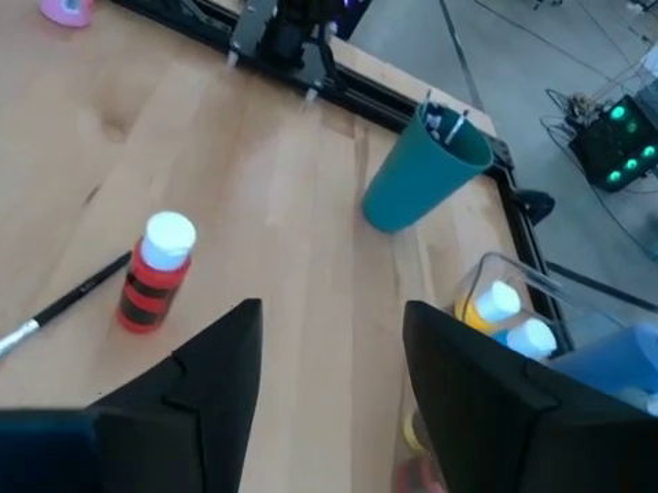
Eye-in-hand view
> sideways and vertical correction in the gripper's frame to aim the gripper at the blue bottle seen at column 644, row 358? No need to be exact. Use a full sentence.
Aligning the claw with the blue bottle seen at column 644, row 358 in the gripper's own frame takes 9 in to the right and 5 in down.
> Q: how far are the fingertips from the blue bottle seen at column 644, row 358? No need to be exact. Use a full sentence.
The Euclidean distance from the gripper fingertips to the blue bottle seen at column 644, row 358 is 12 in.
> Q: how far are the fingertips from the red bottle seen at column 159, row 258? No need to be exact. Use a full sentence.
The Euclidean distance from the gripper fingertips to the red bottle seen at column 159, row 258 is 6 in.
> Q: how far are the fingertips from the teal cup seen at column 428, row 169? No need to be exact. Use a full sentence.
The Euclidean distance from the gripper fingertips to the teal cup seen at column 428, row 169 is 13 in.
